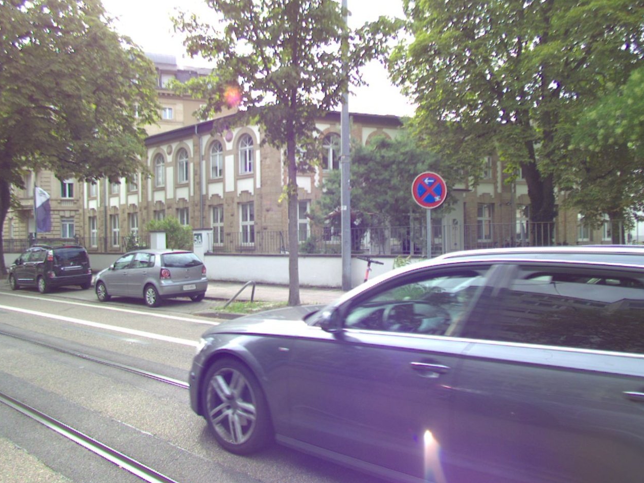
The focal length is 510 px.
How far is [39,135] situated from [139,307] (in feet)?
31.4

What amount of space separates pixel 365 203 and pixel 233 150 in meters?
10.6

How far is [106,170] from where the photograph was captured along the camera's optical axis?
752 inches

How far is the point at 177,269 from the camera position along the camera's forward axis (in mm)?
12821

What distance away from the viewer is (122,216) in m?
33.9

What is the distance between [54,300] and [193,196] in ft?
47.4

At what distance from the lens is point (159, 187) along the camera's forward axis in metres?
31.6

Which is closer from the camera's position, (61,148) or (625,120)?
(625,120)

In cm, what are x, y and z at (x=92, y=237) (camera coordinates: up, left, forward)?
(29, 1724, 3726)

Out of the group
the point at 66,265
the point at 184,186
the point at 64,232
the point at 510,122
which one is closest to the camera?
the point at 66,265

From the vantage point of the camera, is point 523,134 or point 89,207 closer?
point 523,134

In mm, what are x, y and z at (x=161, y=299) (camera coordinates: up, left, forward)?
(-1422, 4072, 12664)

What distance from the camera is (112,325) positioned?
9586 millimetres

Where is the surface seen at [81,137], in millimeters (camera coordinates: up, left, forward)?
(4729, 11278, 23141)

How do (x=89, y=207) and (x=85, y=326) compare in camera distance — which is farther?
(x=89, y=207)

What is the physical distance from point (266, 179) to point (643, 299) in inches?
920

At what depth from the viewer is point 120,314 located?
38.1ft

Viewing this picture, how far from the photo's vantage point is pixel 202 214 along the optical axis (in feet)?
93.7

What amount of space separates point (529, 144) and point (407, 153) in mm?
5293

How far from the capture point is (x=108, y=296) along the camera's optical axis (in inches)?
552

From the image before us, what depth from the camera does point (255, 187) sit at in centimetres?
2593

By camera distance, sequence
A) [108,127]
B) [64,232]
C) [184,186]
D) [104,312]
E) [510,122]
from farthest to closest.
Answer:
1. [64,232]
2. [184,186]
3. [108,127]
4. [510,122]
5. [104,312]

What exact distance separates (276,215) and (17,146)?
1199 centimetres
